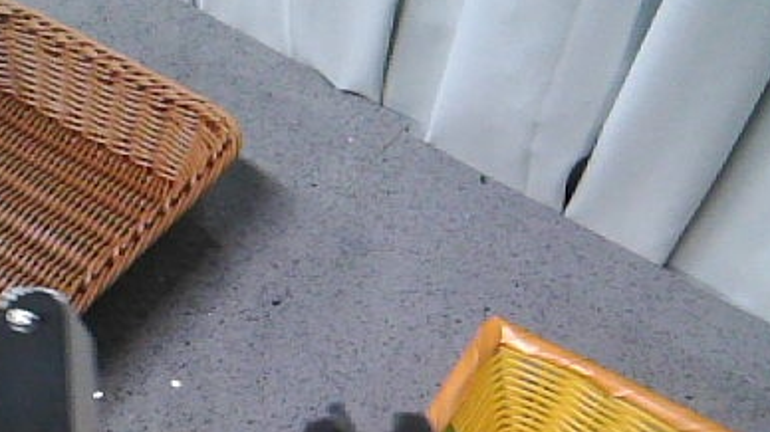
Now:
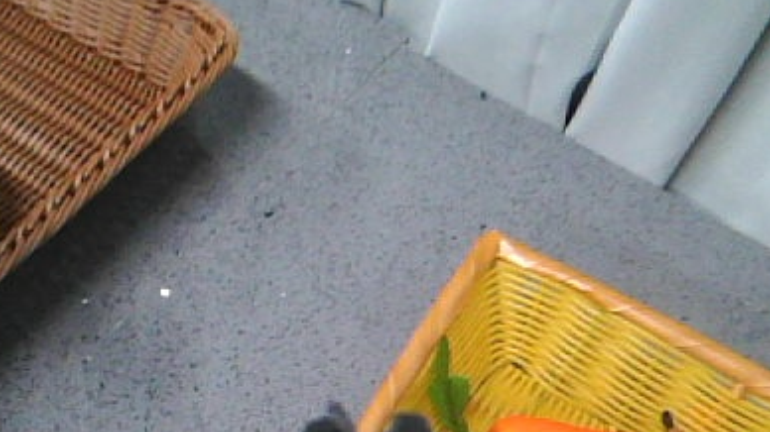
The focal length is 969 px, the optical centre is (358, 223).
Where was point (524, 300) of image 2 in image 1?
[529, 385]
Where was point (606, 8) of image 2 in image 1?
[597, 97]
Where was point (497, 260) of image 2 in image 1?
[500, 346]
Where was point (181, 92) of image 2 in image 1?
[188, 187]
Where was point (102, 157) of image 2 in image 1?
[112, 253]
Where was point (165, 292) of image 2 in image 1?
[176, 383]
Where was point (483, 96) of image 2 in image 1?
[483, 180]
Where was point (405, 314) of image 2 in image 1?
[412, 400]
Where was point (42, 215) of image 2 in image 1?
hidden
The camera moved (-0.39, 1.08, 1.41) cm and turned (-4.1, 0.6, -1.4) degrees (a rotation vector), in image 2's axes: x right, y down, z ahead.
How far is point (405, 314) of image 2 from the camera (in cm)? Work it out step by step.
Match in image 1: (412, 400)
Lens distortion: small
With the camera's turn undone = (412, 400) rotated by (4.1, -0.6, 1.4) degrees = (398, 330)
Disparity in y = 330 − 314 = 16 px
Pixels from centre = 330 − 223 = 107 px
Depth = (focal length × move down − pixels from centre × move ahead) / disparity = (969 × 1.08 − 107 × 1.41) / 16 = (1046.52 − 150.87) / 16 = 895.65 / 16 = 56.0 cm
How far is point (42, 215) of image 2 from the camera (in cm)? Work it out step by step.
Match in image 1: hidden, so can't triangulate
Estimated depth ≈ 49.0 cm
